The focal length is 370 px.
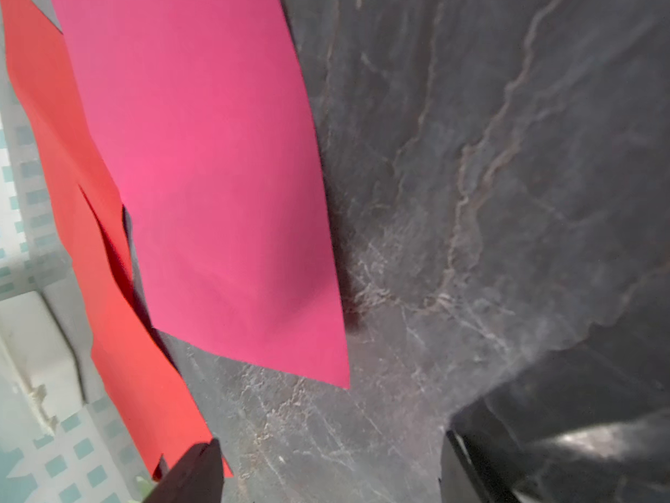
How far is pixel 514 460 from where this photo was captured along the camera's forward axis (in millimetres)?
87

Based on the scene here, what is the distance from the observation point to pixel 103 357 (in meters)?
0.39

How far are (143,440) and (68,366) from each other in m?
0.28

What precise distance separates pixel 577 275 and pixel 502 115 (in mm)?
30

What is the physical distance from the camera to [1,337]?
1.716 feet

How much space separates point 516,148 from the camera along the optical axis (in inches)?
2.61

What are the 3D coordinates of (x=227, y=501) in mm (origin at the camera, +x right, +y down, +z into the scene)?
(-79, 170, 258)

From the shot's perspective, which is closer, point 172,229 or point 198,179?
point 198,179

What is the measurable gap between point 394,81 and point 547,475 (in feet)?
0.29

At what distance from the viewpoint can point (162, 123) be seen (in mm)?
138

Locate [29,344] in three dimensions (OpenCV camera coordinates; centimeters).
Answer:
(-46.5, 13.3, 53.5)

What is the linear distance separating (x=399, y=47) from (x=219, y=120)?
6.2cm

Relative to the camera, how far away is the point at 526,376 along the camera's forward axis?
0.08 meters

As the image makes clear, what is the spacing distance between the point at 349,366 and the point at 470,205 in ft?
0.21

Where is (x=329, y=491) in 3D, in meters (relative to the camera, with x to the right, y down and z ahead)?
(-0.003, 0.095, 0.151)

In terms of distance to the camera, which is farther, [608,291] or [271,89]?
[271,89]

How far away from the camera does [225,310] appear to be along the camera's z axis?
151 mm

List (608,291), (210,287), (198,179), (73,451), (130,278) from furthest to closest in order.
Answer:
(73,451)
(130,278)
(210,287)
(198,179)
(608,291)

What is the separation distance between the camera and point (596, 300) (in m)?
0.07

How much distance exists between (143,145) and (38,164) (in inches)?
9.08

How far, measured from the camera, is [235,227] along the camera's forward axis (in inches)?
5.03

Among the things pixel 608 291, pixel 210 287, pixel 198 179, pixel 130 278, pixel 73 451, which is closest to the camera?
pixel 608 291
